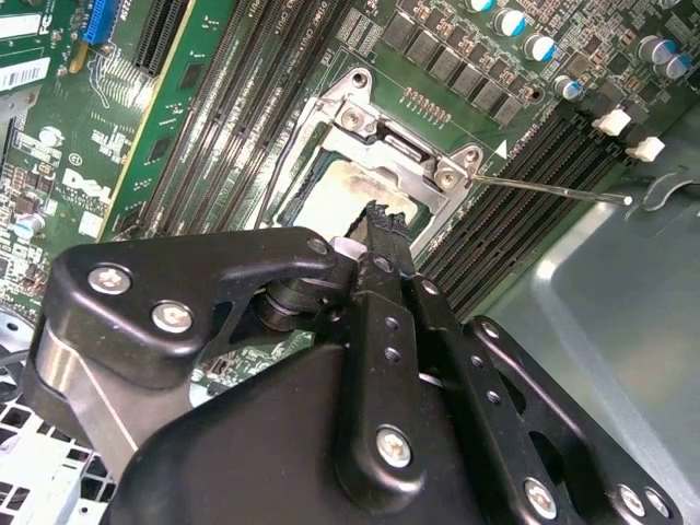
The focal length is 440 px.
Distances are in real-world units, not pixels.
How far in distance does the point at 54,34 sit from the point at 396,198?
5.00 inches

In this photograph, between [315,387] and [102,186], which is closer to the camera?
[315,387]

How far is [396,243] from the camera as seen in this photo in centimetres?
14.8

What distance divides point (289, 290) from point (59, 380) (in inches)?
1.96

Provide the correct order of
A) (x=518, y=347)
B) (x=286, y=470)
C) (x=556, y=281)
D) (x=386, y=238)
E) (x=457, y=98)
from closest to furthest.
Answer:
1. (x=286, y=470)
2. (x=518, y=347)
3. (x=386, y=238)
4. (x=457, y=98)
5. (x=556, y=281)

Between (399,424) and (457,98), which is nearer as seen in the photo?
(399,424)

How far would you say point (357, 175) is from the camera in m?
0.18

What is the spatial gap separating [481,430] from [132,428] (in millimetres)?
55

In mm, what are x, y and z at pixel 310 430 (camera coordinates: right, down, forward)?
(-6, 26, 66)

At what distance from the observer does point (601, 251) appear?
0.612ft

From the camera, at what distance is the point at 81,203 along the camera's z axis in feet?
0.62

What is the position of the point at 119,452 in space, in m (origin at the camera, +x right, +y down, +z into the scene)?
(-0.032, 0.027, 0.061)

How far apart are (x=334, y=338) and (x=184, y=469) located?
0.169 feet

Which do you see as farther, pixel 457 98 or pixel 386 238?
pixel 457 98

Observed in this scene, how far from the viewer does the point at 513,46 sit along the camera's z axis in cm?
15.8

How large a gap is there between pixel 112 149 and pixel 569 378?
205 mm

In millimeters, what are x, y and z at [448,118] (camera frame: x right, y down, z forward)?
(40, -56, 172)

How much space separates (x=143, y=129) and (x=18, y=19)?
40 millimetres

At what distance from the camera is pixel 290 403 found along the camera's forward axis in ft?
0.23

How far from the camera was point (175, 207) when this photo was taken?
186 mm

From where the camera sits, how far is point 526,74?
6.43 inches

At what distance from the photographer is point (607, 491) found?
78 millimetres

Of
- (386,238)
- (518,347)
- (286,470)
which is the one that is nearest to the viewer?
(286,470)
